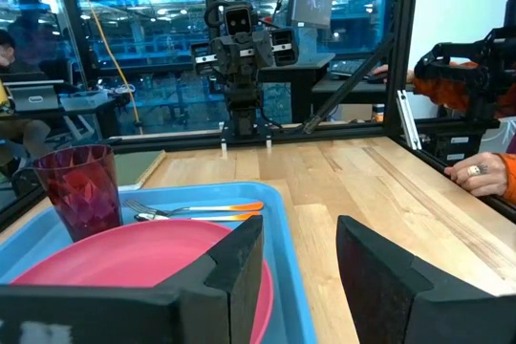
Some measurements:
Question: What do the fingertips have to move, sideways, up/down and forward/back, to reach the tray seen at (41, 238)?
Answer: Left: 32 centimeters, down: 16 centimeters, forward: 26 centimeters.

Question: How far are the fingers' ends from the dark red cup?
Answer: About 35 centimeters.

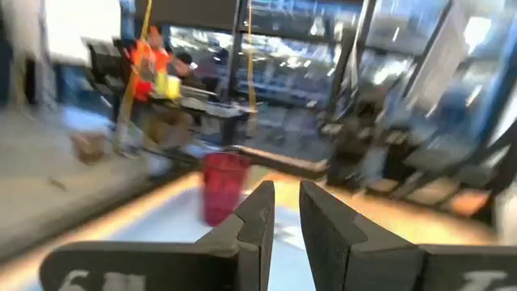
Question: How far are the fingers' ends from the dark red cup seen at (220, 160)?
Answer: About 38 centimeters.

